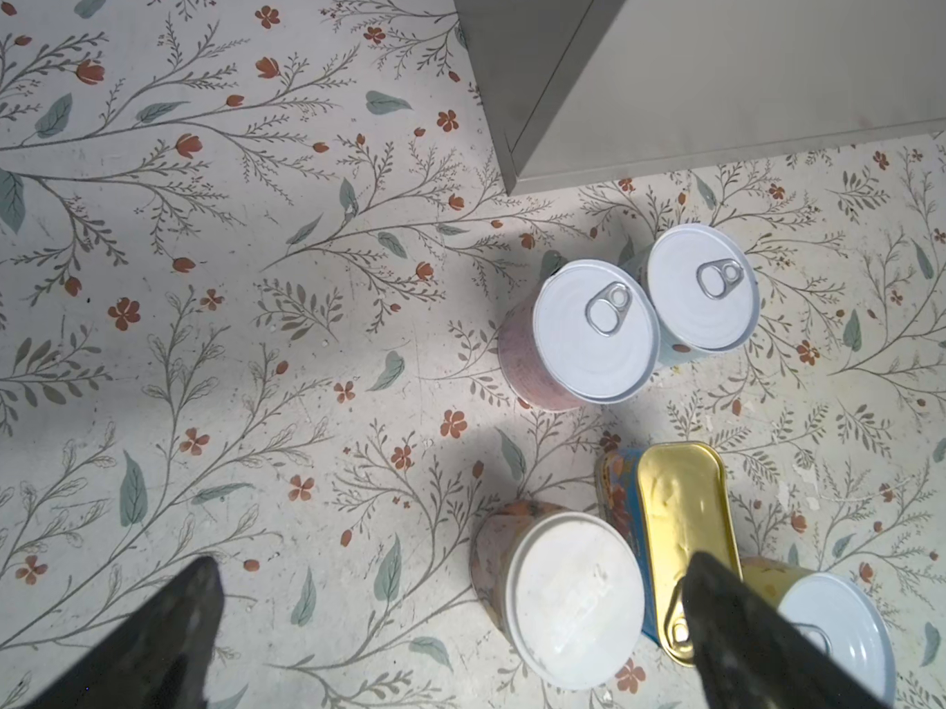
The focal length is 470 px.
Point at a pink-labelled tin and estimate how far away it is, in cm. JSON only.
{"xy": [581, 336], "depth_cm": 25.2}
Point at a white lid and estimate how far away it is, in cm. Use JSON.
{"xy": [571, 583], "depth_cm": 20.6}
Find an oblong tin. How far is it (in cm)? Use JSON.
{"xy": [654, 485], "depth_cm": 25.2}
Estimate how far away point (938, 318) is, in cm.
38.6
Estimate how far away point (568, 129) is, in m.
0.27
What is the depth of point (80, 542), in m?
0.23
